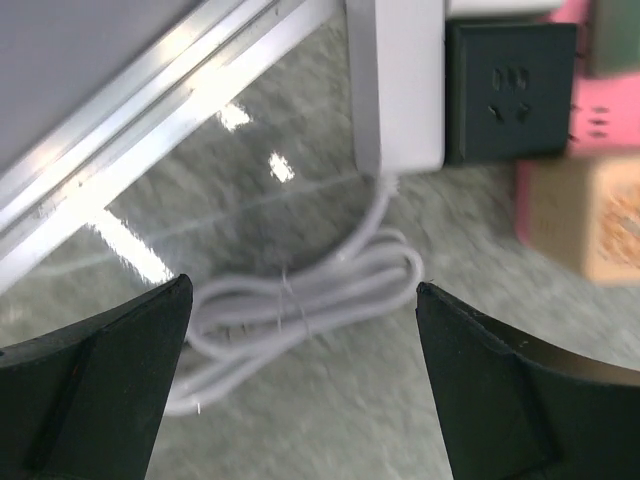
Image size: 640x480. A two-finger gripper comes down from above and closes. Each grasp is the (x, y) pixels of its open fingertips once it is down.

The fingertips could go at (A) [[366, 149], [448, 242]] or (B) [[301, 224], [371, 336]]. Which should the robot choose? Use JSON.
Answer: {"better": "B", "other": "off_balance"}

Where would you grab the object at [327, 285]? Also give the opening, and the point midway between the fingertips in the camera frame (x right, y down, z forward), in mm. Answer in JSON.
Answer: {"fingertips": [[266, 246], [355, 334]], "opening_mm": 77, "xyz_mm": [-3, 29, 226]}

